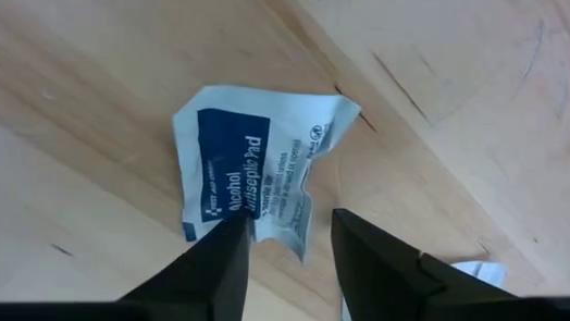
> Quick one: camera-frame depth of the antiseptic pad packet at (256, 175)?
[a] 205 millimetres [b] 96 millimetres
[b]
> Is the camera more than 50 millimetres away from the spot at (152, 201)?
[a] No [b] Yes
[b]
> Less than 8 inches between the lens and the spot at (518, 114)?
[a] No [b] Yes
[b]
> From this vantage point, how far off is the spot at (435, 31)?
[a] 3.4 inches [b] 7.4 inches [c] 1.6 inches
[a]
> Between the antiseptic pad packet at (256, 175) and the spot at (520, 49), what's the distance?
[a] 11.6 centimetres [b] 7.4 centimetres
[b]
